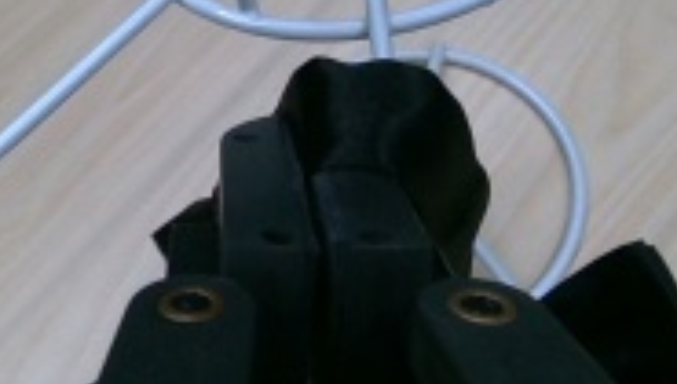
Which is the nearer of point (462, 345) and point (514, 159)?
point (462, 345)

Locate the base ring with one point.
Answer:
(532, 162)

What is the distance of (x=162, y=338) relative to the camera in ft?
0.229

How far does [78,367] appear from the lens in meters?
0.330

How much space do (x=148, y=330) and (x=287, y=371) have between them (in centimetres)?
2.2

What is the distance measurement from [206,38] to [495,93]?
0.465ft

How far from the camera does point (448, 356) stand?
0.071 meters

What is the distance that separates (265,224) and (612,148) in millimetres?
285

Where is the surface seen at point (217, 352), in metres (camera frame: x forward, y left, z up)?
(0.069, 0.011, -0.014)

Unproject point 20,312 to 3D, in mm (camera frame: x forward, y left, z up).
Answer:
(343, 143, -55)

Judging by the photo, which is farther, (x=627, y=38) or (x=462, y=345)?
(x=627, y=38)

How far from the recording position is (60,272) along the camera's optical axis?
0.349 meters

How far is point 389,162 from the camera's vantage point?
0.359 ft

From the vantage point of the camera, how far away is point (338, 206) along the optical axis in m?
0.095

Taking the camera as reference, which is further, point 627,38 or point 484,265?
point 627,38

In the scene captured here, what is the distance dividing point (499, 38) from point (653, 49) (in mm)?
64

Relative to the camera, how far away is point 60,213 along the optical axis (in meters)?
0.361

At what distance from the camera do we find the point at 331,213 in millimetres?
93
